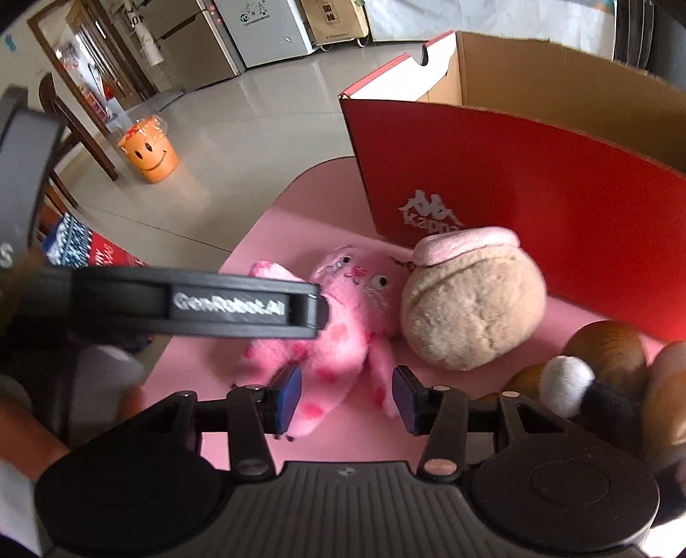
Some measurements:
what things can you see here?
there's a pink spotted plush toy, a round tan plush, some brown plush toys, a red box, a pink table, an orange smiley bucket and a black gripper.
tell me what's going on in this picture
a black gripper is held over a pink table with several plush toys and an open red cardboard box, in a room with a shiny tiled floor.
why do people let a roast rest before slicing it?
resting helps the meat hold on to its juices so less runs out when you cut it.
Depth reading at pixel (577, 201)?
The depth of pixel (577, 201) is 4.9 inches.
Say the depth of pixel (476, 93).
By my estimate, pixel (476, 93) is 11.0 inches from the camera.
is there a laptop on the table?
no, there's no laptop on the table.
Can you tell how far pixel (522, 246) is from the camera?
The distance between the lens and pixel (522, 246) is 6.7 inches.
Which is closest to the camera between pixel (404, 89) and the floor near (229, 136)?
Between pixel (404, 89) and the floor near (229, 136), the lens is nearest to pixel (404, 89).
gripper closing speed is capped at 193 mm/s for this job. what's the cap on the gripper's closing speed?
193 mm/s
